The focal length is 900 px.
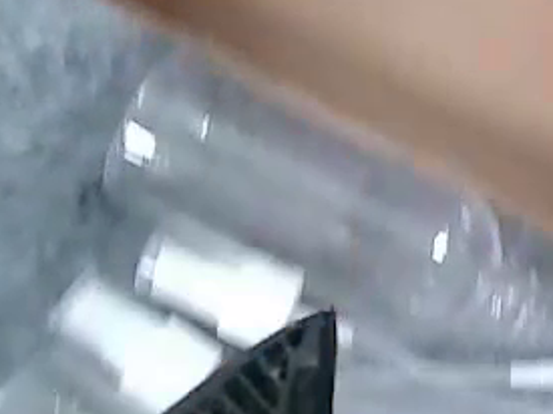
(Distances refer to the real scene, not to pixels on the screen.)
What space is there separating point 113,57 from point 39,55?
2.1 centimetres

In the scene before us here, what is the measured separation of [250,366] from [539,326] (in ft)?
0.490

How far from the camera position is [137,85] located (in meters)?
0.268

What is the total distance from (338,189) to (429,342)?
0.050 metres

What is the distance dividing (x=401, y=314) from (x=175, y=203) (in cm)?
7.1

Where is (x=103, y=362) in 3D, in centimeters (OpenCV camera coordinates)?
(-4.7, 4.4, 26.6)

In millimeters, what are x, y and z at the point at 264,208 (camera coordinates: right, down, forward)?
(-3, 0, 261)

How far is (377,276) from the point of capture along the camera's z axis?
256 mm

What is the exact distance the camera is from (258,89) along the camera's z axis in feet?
0.860

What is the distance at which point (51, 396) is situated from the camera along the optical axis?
0.269m

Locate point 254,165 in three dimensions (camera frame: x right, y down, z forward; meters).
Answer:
(-0.006, -0.012, 0.262)

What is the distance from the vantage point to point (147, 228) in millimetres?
266

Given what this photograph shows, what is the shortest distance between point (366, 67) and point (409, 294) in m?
0.065

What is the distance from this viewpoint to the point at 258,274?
10.11 inches

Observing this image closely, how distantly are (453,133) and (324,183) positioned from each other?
0.129ft

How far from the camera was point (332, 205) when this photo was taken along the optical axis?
0.258 m

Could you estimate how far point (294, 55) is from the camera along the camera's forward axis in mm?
259

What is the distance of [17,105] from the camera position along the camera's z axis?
0.273 m
